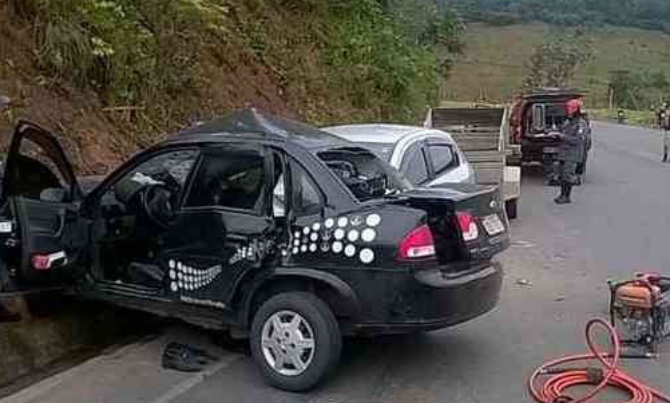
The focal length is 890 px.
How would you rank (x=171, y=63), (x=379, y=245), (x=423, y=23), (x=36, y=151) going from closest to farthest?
(x=379, y=245)
(x=36, y=151)
(x=171, y=63)
(x=423, y=23)

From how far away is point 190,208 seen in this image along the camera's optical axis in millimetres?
6349

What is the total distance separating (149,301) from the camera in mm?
6440

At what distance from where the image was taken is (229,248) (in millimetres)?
6072

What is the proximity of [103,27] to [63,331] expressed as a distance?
5771mm

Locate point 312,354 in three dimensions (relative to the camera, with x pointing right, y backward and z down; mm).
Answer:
(-146, -5727, 982)

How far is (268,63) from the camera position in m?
17.7

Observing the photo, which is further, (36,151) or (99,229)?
(36,151)

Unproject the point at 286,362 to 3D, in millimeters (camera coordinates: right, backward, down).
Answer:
(-315, -5828, 1051)

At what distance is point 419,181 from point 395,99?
12.7m

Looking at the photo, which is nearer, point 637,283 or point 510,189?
point 637,283

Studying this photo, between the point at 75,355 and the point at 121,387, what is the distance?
965 millimetres

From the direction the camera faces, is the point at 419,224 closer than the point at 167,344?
Yes

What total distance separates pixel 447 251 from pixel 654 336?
6.54 ft

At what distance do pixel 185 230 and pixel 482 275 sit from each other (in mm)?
2099

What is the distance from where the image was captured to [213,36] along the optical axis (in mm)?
15841

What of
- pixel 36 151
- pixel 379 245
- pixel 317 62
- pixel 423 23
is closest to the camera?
pixel 379 245

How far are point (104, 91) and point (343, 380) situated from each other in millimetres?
6861

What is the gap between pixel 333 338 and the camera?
5694mm

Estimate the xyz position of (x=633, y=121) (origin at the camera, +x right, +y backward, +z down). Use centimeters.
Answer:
(1946, -5773, -524)

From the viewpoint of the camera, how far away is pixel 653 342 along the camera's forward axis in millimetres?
6696

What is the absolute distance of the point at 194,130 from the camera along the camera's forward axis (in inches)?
263

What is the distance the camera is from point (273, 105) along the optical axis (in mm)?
16508
